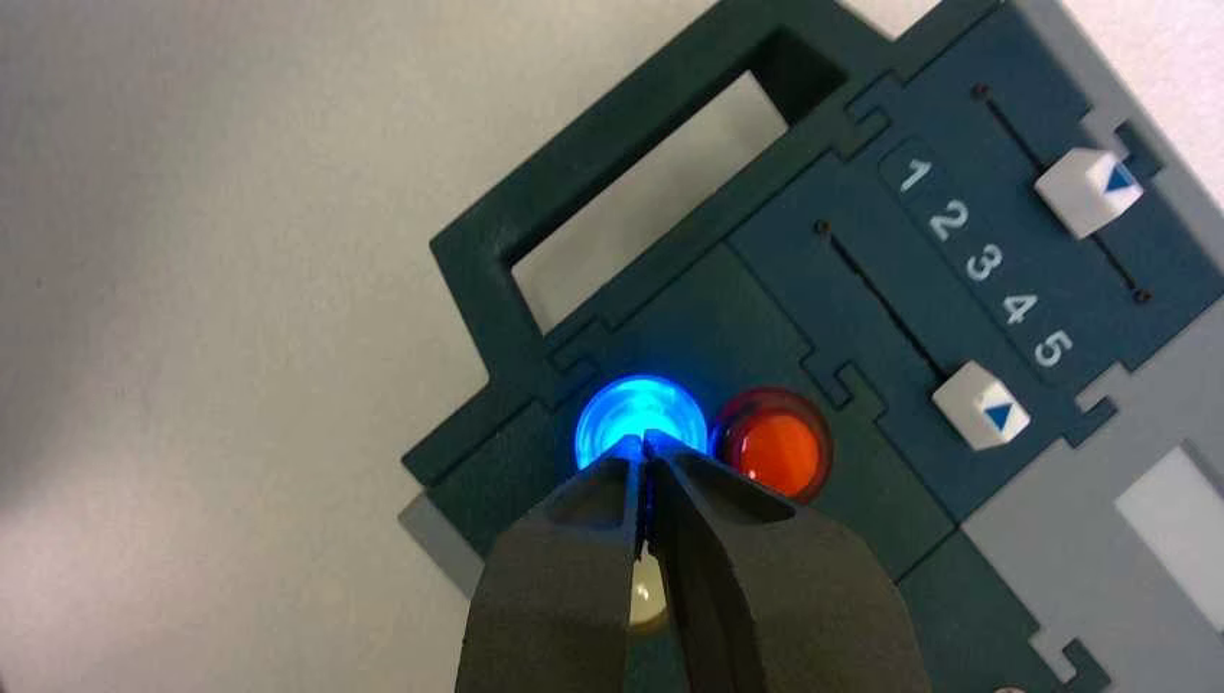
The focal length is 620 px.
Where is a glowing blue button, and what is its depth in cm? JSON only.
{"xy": [637, 412], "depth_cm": 15.0}
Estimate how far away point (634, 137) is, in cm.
15.5
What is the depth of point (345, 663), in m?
0.240
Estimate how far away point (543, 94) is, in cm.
24.0
